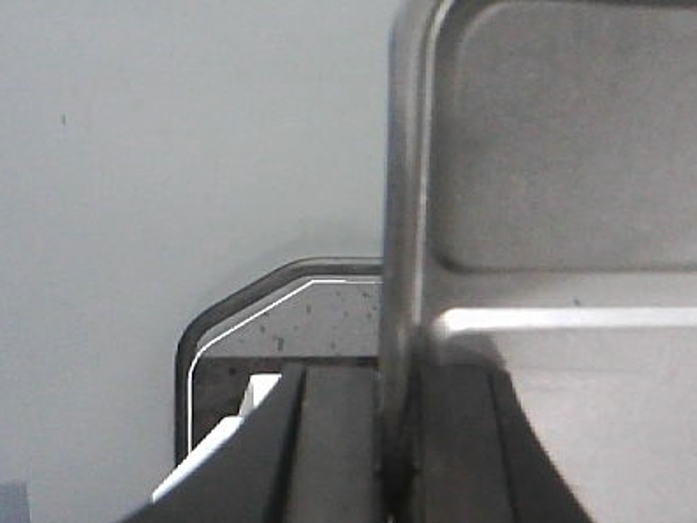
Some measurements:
### What's the camera's distance to point (432, 129)?
[a] 8.0 cm
[b] 13.3 cm
b

### What's the camera's distance to point (106, 41)?
[a] 91.7 cm
[b] 169.2 cm
a

### What's the camera's distance to point (622, 437)?
[a] 52.4 cm
[b] 27.8 cm
[c] 14.7 cm
[d] 7.8 cm
c

### What's the camera's distance to point (78, 191)?
[a] 166.4 cm
[b] 91.5 cm
b

### What's the camera's distance to point (155, 250)?
[a] 58.9 cm
[b] 93.4 cm
b

